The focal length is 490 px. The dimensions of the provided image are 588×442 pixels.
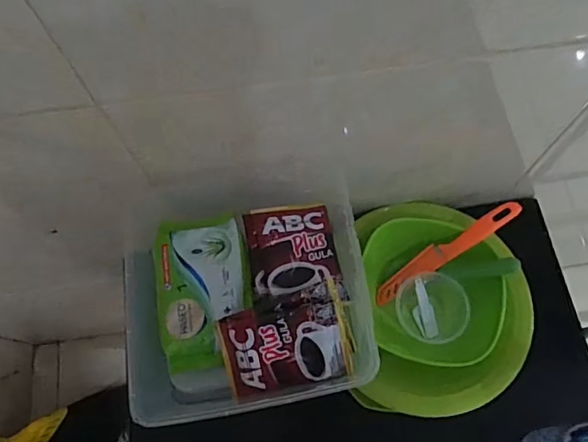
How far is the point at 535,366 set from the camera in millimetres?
585

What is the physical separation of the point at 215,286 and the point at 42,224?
649mm

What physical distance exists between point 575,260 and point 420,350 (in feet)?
2.404

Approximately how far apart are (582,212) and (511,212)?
2.258 feet

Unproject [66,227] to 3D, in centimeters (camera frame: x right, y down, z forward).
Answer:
(-45.6, 1.3, 98.8)

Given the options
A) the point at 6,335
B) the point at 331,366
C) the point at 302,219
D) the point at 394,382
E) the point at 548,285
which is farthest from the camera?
the point at 6,335

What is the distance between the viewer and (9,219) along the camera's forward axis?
0.876 m

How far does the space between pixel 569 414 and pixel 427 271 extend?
0.229 meters

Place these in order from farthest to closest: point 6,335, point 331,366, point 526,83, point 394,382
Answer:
point 6,335 → point 526,83 → point 394,382 → point 331,366

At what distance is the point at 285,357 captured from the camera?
0.414 meters

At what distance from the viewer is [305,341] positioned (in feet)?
1.352

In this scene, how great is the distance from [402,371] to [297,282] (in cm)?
18.9

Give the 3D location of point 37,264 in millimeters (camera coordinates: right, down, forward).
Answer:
(-490, 83, 942)

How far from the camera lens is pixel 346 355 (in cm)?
42.6

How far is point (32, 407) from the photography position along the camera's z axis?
3.173 feet

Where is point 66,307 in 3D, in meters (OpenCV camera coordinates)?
(-0.464, 0.175, 1.003)

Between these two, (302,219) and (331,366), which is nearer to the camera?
(331,366)

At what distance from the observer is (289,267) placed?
0.439 meters

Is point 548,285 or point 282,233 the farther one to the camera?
point 548,285

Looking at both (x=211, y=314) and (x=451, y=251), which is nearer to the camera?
(x=211, y=314)

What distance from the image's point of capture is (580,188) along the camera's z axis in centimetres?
107.4

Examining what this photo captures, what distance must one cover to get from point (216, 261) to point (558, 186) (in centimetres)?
92.4

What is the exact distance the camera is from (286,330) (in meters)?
0.408
